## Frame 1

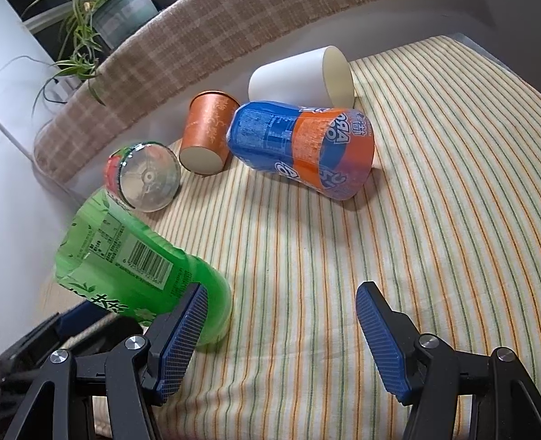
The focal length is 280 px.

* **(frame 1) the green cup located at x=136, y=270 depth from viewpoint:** 13.6 cm
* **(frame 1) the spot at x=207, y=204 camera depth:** 28.8 cm
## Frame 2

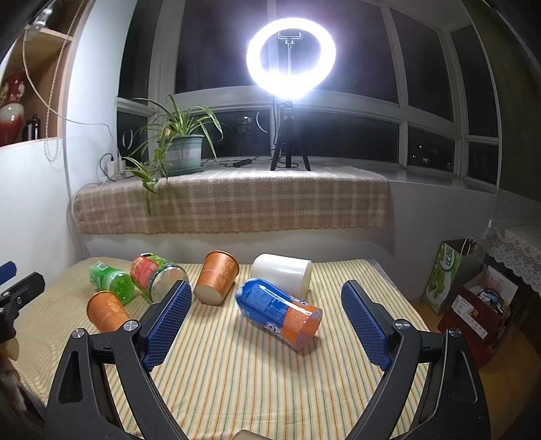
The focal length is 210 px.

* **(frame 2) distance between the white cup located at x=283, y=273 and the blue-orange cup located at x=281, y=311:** 8.5 cm
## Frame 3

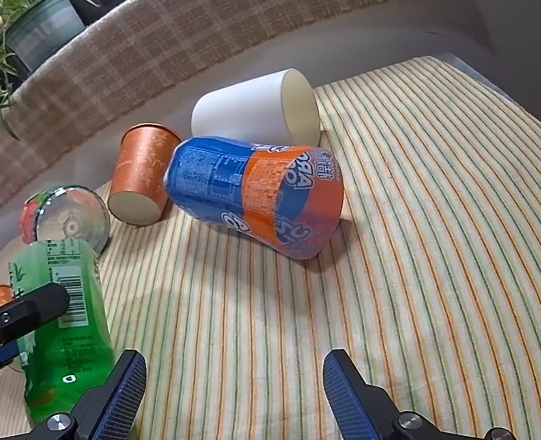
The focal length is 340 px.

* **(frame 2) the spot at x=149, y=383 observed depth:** 4.2 cm
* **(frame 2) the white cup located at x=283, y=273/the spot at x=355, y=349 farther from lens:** the white cup located at x=283, y=273
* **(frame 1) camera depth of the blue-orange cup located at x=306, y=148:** 17.2 cm
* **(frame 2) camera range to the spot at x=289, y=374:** 20.9 cm
